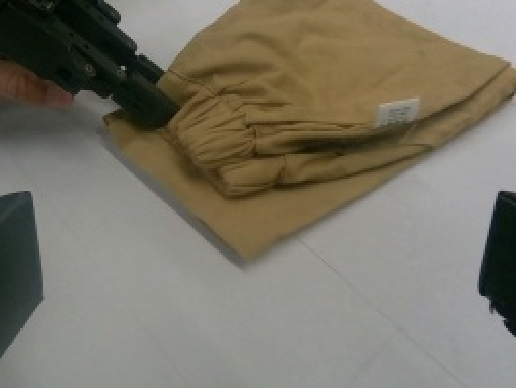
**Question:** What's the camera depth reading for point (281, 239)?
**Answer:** 24.8 centimeters

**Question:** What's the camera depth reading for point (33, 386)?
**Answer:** 20.2 centimeters

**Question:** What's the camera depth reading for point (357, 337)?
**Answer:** 22.0 centimeters

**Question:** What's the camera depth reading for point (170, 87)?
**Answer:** 26.9 centimeters

